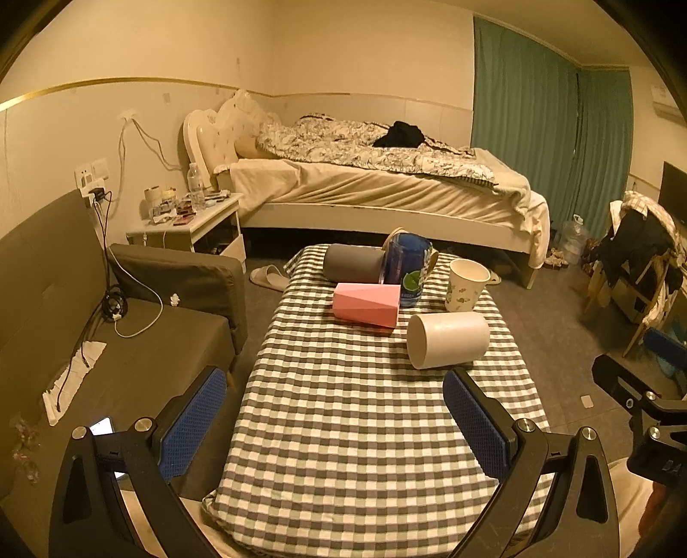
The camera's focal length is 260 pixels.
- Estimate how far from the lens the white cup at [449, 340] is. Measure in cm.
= 29.5
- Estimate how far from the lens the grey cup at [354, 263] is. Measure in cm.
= 44.2
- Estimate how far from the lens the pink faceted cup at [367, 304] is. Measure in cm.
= 36.8
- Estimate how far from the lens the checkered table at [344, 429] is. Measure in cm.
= 26.1
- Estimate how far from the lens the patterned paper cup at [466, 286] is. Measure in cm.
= 37.3
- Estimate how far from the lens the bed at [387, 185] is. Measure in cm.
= 121.1
